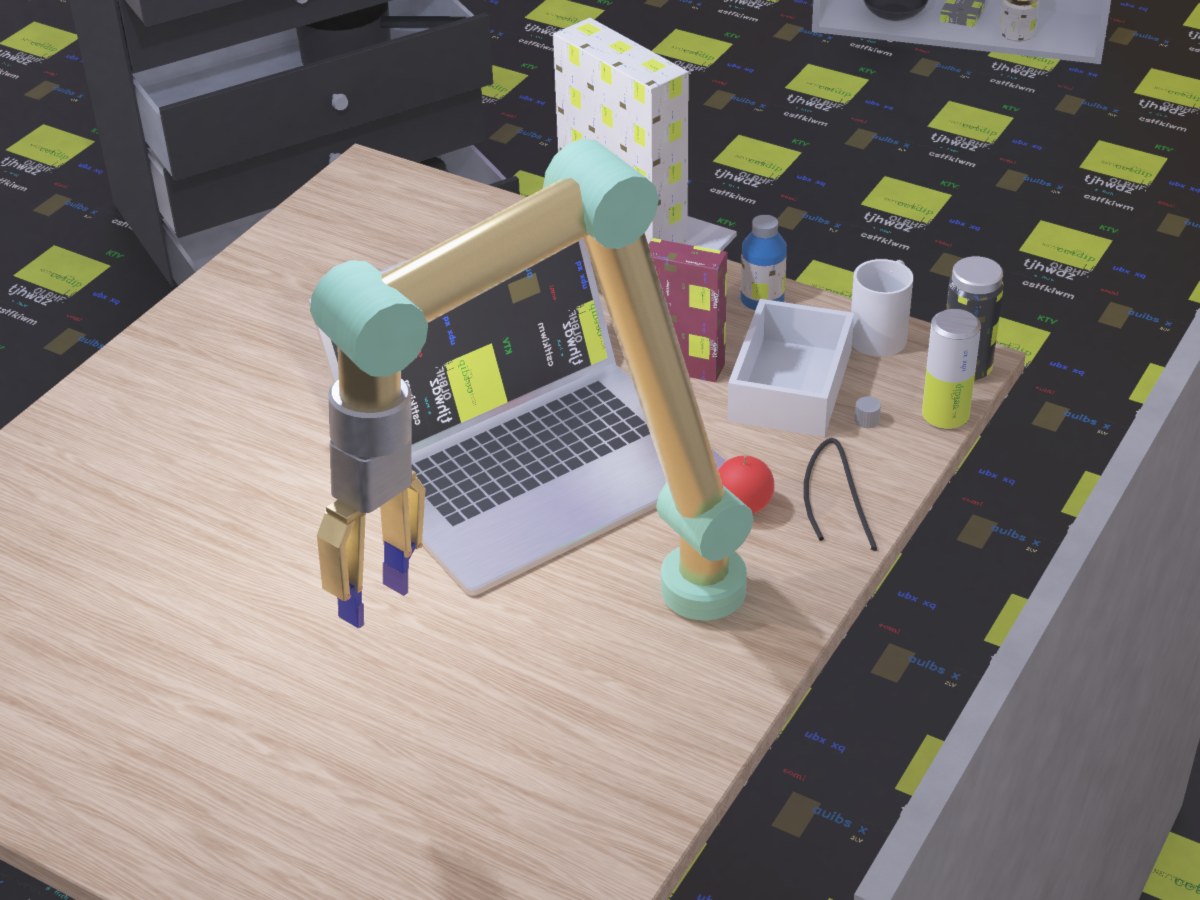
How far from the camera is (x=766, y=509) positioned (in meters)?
2.121

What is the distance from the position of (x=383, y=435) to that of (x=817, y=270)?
2083mm

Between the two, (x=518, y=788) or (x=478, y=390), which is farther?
(x=478, y=390)

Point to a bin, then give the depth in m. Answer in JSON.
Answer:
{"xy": [790, 367], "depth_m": 2.300}

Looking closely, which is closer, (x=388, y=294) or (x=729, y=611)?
(x=388, y=294)

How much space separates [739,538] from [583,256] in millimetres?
453

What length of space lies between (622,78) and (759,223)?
27.0 centimetres

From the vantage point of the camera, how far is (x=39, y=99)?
4.097 m

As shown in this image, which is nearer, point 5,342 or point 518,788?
point 518,788

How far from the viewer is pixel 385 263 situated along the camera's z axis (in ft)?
8.144

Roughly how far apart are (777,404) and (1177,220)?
1750mm

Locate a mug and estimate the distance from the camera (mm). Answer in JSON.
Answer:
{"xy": [881, 307], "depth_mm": 2270}

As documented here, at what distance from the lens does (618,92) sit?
7.179 feet

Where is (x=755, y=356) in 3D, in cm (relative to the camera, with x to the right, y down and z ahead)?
(18.1, -10.9, 230.4)

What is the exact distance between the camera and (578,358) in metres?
2.272

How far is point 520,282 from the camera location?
87.04 inches

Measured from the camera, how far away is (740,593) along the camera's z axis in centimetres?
199.5

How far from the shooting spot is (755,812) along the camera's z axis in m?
2.646

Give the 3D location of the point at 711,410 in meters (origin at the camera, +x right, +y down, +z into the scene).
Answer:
(0.126, -0.045, 2.249)
